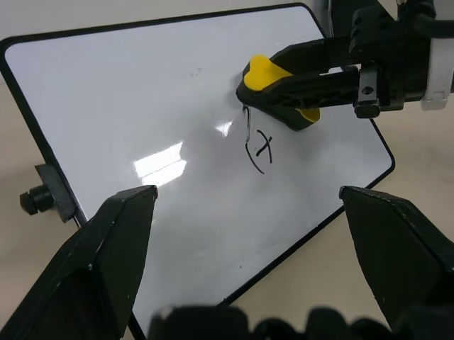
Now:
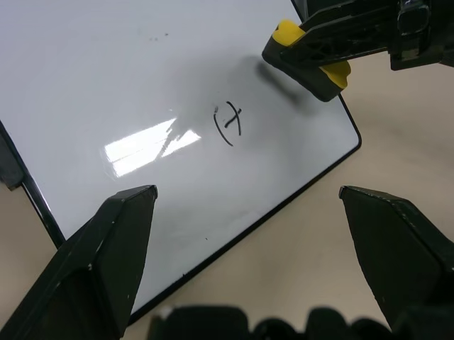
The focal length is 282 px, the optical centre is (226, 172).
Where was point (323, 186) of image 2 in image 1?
hidden
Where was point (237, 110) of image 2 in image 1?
[268, 138]
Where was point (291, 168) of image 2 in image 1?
[322, 194]
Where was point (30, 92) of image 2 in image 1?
[81, 131]
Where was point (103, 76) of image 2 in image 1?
[143, 113]
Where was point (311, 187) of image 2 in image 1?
[343, 212]
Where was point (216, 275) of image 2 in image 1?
[248, 303]
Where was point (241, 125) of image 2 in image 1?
[272, 152]
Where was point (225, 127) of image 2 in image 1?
[257, 155]
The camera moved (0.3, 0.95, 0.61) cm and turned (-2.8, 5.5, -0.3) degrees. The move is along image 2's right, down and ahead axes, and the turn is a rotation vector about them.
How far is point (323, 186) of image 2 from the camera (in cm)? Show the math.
Match in image 1: hidden, so can't triangulate
Estimated depth ≈ 23.5 cm
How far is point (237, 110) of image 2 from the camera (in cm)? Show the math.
Match in image 1: (268, 138)
Lens distortion: small
Without the rotation = (268, 138) rotated by (2.8, -5.5, 0.3) degrees = (241, 124)
Disparity in y = 124 - 110 = 14 px
Pixels from centre = 124 - 172 = -48 px
Depth = (focal length · move down - pixels from centre · move ahead) / disparity = (282 · 0.95 - (-48) · 0.61) / 14 = (267.9 - (-29.28)) / 14 = 297.18 / 14 = 21.2 cm
